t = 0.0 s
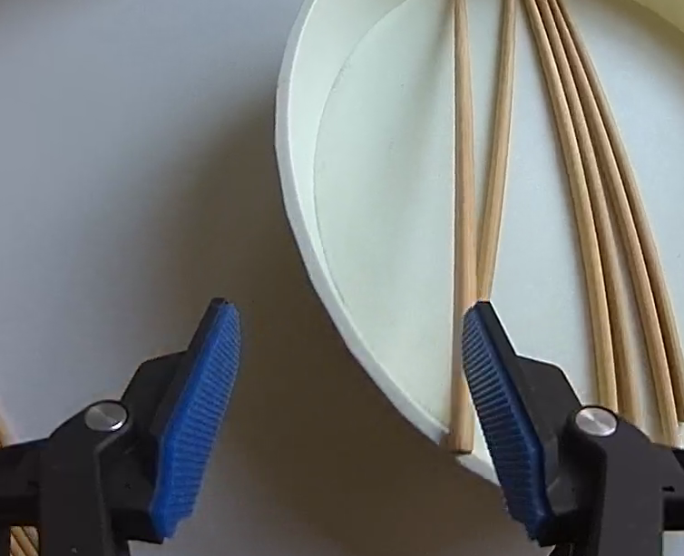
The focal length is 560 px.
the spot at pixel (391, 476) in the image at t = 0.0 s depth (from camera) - 22.4 cm
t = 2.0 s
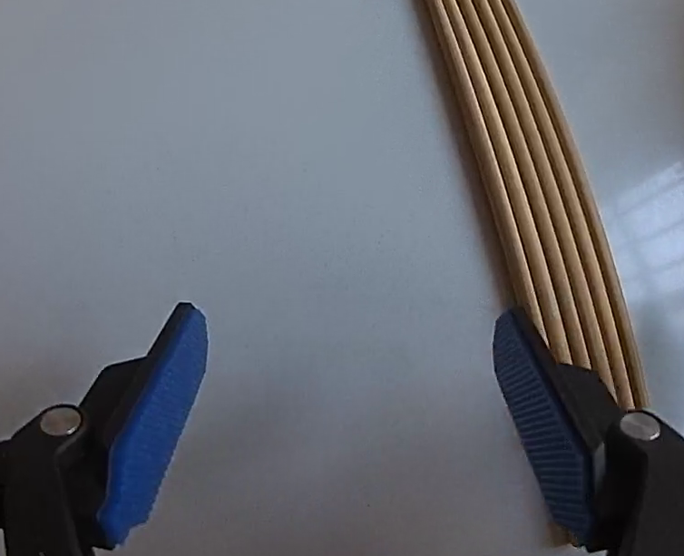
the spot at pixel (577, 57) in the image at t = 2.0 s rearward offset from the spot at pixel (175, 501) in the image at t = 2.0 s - 4.5 cm
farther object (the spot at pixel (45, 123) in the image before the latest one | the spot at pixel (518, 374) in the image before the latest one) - the spot at pixel (45, 123) in the image before the latest one
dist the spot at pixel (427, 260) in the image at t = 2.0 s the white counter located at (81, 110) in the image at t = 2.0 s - 13.1 cm
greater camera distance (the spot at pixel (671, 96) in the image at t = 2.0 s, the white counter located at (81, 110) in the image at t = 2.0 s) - the spot at pixel (671, 96) in the image at t = 2.0 s
